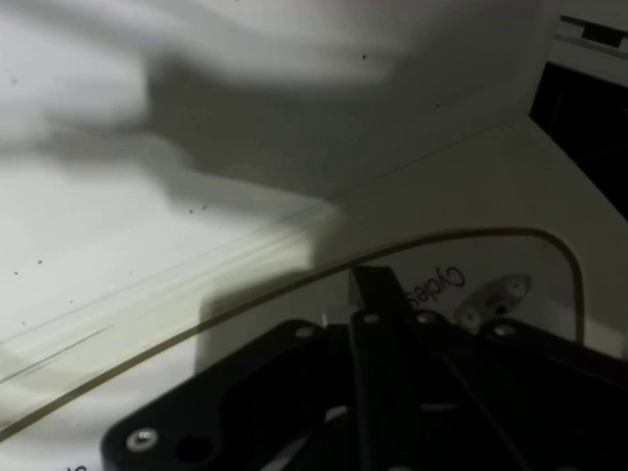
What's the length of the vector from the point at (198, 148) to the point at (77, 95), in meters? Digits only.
0.043

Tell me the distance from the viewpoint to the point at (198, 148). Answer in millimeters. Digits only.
162

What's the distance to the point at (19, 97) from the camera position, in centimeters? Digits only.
12.1

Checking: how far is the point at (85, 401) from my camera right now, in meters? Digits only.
0.153

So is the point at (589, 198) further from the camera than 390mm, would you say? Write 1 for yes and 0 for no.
0

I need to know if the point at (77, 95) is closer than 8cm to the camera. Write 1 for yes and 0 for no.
0

